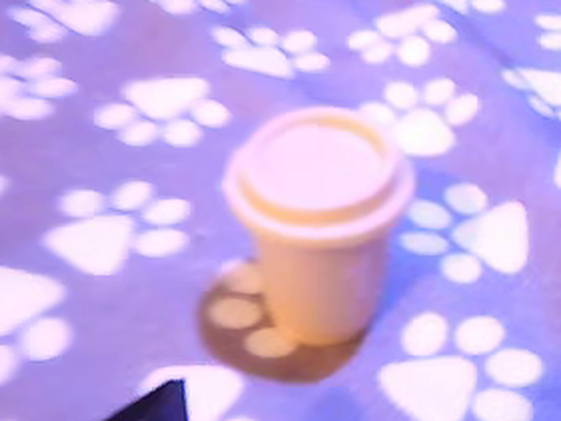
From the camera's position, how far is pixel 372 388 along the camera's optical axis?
7.16 inches

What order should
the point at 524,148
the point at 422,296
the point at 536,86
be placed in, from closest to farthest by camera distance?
the point at 422,296, the point at 524,148, the point at 536,86

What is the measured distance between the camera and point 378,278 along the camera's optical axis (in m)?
0.183

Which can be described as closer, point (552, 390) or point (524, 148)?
point (552, 390)

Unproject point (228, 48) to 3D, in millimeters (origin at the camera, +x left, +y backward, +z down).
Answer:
(16, -274, -49)

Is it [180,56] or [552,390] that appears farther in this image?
[180,56]

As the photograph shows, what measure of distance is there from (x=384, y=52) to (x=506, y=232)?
0.269 feet

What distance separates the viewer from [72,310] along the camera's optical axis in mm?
201

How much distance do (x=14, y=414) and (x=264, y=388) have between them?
48mm

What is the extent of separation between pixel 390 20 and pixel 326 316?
132 millimetres

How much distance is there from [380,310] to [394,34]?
0.362ft

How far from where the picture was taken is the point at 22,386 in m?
0.187

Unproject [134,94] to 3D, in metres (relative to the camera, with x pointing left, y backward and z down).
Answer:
(0.041, -0.259, -0.033)

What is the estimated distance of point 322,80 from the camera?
0.857 ft

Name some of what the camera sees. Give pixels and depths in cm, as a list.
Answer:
- coffee capsule (318,224): 16.4 cm
- paw-print cloth (10,16): 29.2 cm

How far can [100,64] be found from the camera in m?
0.271

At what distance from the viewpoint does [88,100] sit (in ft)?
0.849

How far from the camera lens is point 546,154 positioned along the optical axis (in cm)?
22.6
